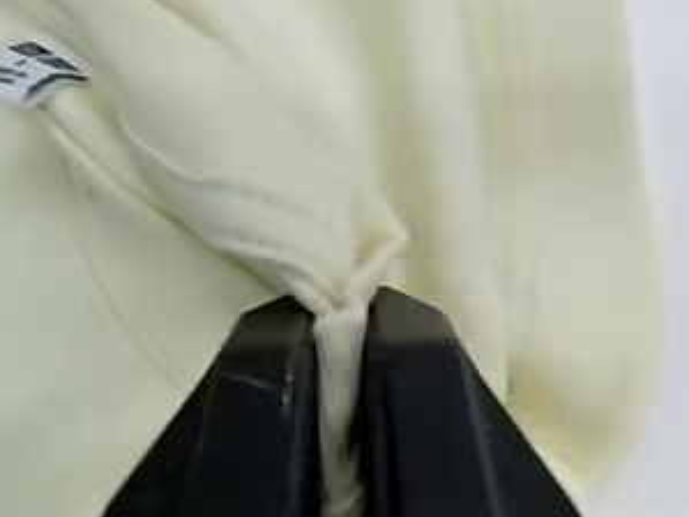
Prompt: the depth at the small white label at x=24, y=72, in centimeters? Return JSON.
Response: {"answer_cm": 11.5}

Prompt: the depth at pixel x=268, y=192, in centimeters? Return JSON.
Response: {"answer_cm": 9.5}

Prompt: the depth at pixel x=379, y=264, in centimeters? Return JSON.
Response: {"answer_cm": 9.6}

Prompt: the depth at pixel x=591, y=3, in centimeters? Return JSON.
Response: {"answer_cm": 11.5}

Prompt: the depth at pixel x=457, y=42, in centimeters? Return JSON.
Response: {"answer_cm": 10.9}

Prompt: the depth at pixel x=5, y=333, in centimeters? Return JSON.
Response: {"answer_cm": 11.1}

